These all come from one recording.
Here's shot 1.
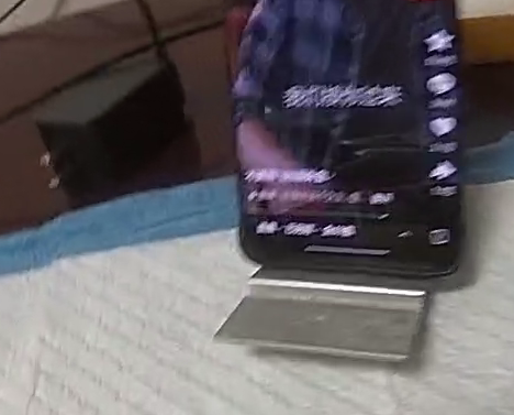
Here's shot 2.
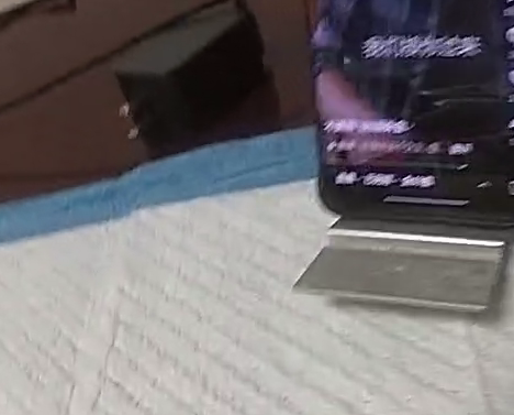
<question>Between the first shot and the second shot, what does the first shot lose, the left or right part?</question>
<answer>left</answer>
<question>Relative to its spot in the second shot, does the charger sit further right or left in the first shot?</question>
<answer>left</answer>
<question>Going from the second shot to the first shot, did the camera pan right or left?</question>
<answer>right</answer>
